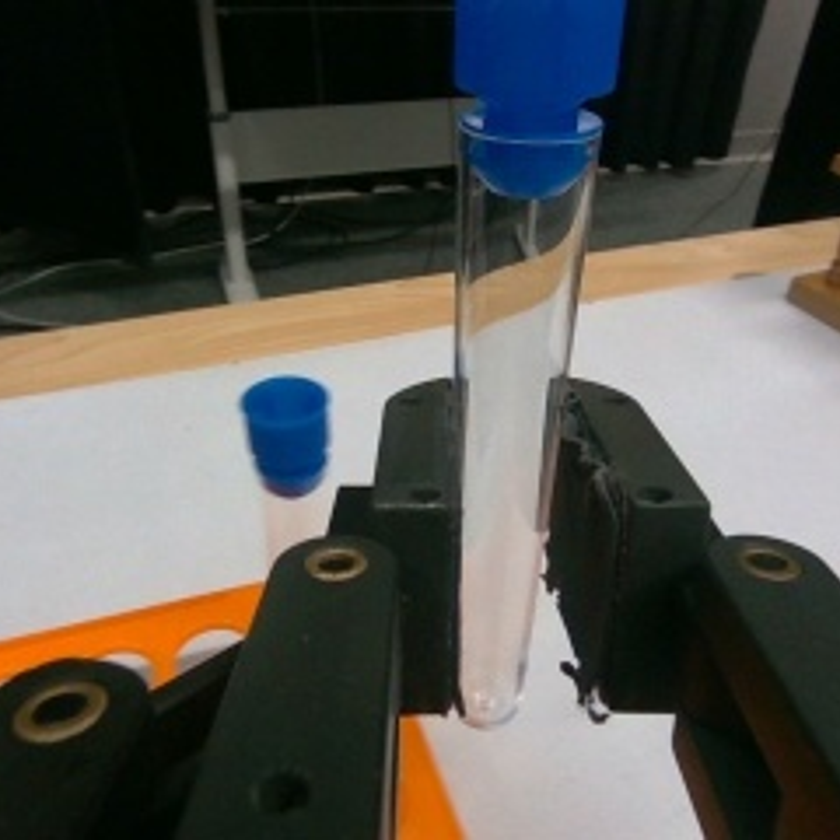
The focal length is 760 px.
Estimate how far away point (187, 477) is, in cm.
30.2
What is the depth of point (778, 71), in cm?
257.1
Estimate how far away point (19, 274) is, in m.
1.801
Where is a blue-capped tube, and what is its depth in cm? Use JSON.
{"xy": [533, 43], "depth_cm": 5.1}
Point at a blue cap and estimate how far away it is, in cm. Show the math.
Position in the image: (288, 400)
Endpoints: (285, 379), (285, 495)
Span in the image = 495 - 379 = 116 px
True span: about 2.2 cm
Distance from the camera = focal length * true span / span in the image = 760 * 2.2 / 116 = 14.4 cm
